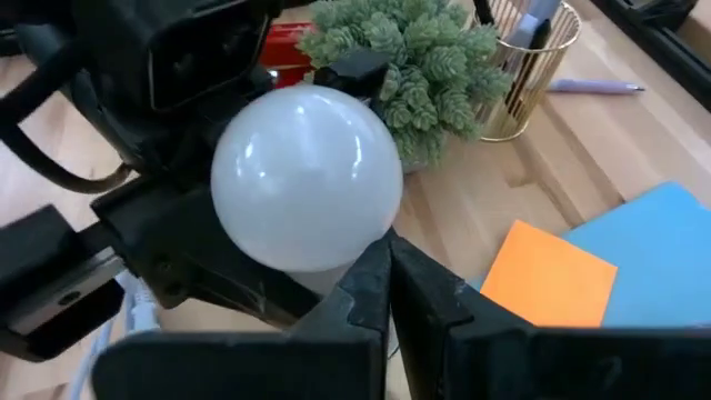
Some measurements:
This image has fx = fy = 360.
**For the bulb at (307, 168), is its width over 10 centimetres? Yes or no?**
No.

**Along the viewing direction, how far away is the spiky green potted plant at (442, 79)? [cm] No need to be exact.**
I'd say 23 centimetres.

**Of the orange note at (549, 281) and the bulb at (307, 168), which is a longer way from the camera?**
The orange note is further.

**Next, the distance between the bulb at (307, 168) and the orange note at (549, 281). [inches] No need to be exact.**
Estimated: 9 inches.

